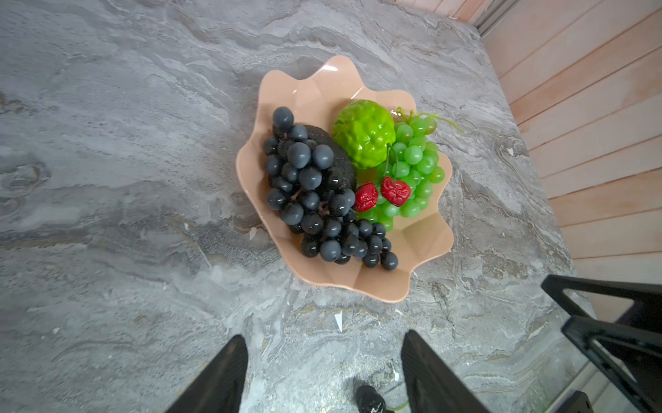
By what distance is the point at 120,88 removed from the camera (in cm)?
23.1

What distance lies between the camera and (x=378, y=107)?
10.00 inches

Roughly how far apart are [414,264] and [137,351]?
0.871 ft

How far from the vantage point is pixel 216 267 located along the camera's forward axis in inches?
8.76

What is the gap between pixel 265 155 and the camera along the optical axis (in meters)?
0.23

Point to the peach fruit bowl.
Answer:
(314, 89)

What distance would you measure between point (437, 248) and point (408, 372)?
0.20 m

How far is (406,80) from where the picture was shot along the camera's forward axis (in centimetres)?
42.6

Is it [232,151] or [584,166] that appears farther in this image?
[584,166]

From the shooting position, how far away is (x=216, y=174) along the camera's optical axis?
9.69 inches

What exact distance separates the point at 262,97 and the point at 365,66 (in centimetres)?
23.8

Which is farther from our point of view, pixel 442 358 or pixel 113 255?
pixel 442 358

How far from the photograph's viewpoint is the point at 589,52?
49.5cm

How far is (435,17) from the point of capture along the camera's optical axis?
0.53m

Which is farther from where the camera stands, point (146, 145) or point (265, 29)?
point (265, 29)

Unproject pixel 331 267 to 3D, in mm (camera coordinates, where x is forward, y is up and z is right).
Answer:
(226, -56, 0)

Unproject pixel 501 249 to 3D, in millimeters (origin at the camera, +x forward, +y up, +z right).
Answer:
(409, -70, 295)

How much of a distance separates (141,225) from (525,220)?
60.6cm
